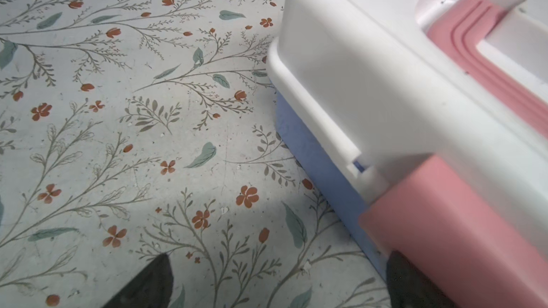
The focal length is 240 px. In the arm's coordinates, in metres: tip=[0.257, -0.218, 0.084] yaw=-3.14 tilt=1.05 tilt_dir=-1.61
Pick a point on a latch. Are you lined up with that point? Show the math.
Latch: pixel (472, 241)
Where the gripper would land if lowered vertically: (268, 281)
Error right in the picture ≈ 0.054 m
Error up in the picture ≈ 0.003 m
Picture right, in the arm's axes = (cos(yaw), sin(yaw)) = (cos(-3.14), sin(-3.14)) = (-1.000, -0.002)
Picture up, in the arm's axes = (-sin(yaw), cos(yaw)) = (0.002, -1.000)
Move = error right · picture right + error up · picture up = 0.054 · (-1.000, -0.002) + 0.003 · (0.002, -1.000) = (-0.054, -0.003) m
Goal = tip + move = (0.257, -0.218) + (-0.054, -0.003) = (0.203, -0.221) m
Length of the move = √((-0.054)² + (-0.003)²) = 0.054 m
Lined up (within 0.02 m)? 0.054 ≥ 0.02, so no
